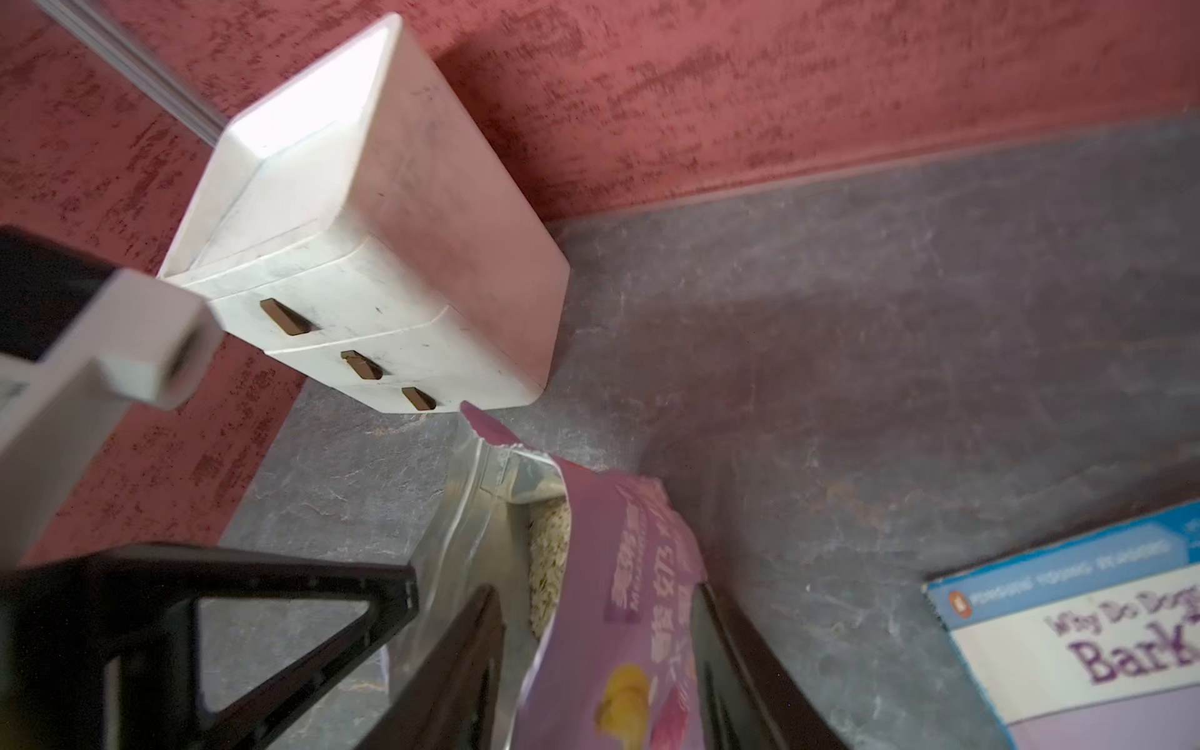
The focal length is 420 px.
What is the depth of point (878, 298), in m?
0.349
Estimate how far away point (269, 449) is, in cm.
64.1
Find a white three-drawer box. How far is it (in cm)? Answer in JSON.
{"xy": [391, 259], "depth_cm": 29.8}
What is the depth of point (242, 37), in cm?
49.5
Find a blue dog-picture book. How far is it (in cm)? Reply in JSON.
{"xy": [1072, 635], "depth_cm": 21.8}
